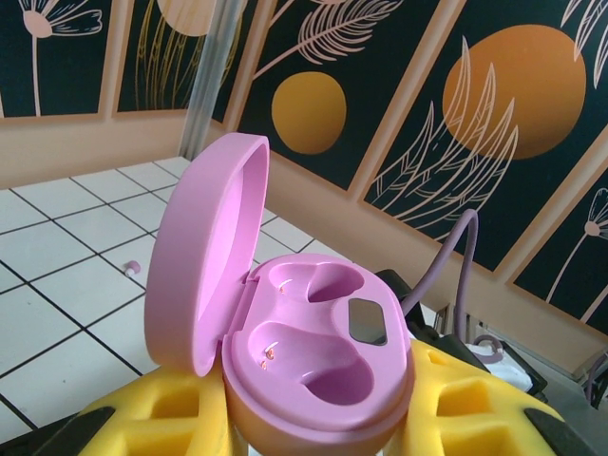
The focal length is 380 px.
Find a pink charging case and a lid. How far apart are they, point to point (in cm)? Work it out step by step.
Pink charging case: at (307, 330), depth ≈ 8.0 cm
Lid: at (210, 225), depth ≈ 6.3 cm
Gap in the image plane ≈ 2.7 cm
Depth gap = 8.0 − 6.3 = 1.7 cm
Total distance = √(gap in the image plane² + depth gap²) = √(2.7² + 1.7²) = 3.2 cm
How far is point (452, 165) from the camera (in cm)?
74.3
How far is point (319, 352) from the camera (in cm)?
7.8
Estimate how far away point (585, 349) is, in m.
0.74
